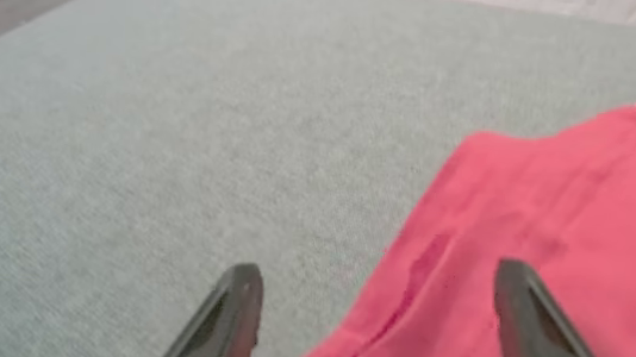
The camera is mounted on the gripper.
depth to the point at (x=242, y=233):
0.204 m.
depth at the point at (x=454, y=293):
0.126 m.
front-most of the point at (x=301, y=343), the point at (x=67, y=77):
The point at (x=301, y=343).
